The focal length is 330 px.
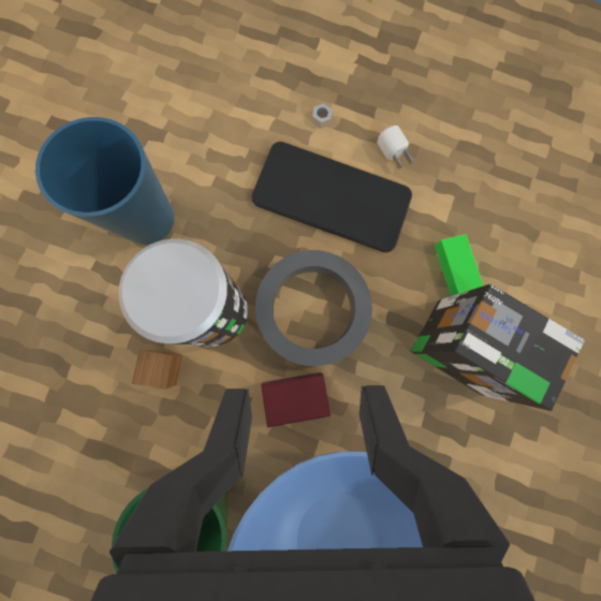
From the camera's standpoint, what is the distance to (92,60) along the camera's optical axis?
35.7 cm

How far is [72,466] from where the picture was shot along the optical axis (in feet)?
0.974

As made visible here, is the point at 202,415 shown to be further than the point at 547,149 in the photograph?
No

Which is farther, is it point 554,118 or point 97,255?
point 554,118

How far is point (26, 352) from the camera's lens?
0.310 metres

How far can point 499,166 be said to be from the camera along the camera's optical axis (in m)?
0.358

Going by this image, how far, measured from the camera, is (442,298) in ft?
1.095

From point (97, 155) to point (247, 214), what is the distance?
13.4 cm

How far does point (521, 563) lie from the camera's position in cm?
30.0

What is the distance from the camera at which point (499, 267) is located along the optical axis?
34.1cm

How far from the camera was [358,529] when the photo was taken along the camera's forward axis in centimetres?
29.5

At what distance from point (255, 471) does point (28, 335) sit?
248 millimetres

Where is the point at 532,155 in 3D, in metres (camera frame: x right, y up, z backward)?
(0.253, 0.158, -0.362)

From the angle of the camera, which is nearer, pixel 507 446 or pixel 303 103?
pixel 507 446

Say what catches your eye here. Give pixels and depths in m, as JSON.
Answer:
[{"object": "phone", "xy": [332, 196], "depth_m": 0.336}, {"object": "box", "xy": [499, 347], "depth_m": 0.239}, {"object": "cup", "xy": [102, 178], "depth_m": 0.292}, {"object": "can", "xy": [181, 295], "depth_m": 0.201}, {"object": "block", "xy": [295, 399], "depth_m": 0.286}]

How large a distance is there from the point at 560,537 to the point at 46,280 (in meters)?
0.538

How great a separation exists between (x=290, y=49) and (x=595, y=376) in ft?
1.531

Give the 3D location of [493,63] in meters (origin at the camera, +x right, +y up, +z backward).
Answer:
(0.219, 0.268, -0.377)
